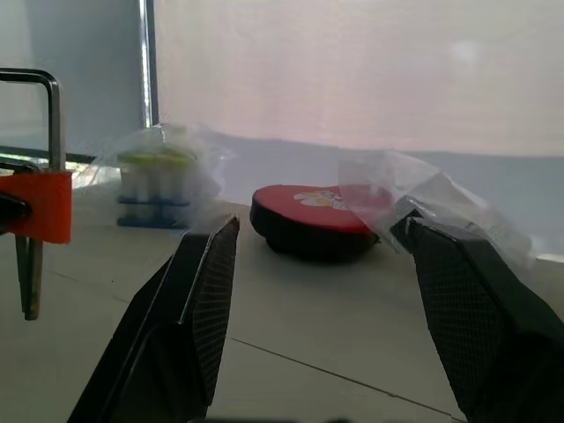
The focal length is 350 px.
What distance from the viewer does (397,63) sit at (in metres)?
0.715

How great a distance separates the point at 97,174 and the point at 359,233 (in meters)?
0.430

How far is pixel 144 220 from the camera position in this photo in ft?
1.872

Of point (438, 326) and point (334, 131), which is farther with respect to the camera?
point (334, 131)

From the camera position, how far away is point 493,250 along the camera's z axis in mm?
74

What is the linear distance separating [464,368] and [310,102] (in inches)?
30.61

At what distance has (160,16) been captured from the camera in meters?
0.843

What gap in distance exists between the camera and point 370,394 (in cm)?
25.7

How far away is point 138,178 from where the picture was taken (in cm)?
56.1

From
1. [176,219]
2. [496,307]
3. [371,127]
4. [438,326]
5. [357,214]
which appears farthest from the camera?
[371,127]

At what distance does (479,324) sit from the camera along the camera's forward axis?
6.7cm

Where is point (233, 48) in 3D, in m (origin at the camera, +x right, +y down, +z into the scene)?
(-0.101, -0.382, 0.813)

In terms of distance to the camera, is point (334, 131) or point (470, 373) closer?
point (470, 373)

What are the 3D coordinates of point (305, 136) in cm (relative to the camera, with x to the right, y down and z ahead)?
(6.7, -17.8, 82.2)

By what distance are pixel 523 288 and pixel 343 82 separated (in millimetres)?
763

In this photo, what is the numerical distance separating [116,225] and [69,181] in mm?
456

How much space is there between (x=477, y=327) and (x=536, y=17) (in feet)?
2.590

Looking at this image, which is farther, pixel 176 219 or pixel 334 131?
pixel 334 131

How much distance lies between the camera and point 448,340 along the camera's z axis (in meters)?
0.078

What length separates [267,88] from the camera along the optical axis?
816 mm

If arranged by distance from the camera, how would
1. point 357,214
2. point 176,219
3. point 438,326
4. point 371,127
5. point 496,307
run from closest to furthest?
1. point 496,307
2. point 438,326
3. point 357,214
4. point 176,219
5. point 371,127

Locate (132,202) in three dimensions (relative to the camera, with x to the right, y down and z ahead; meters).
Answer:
(-0.234, -0.015, 0.562)

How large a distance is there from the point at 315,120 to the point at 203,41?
0.333m
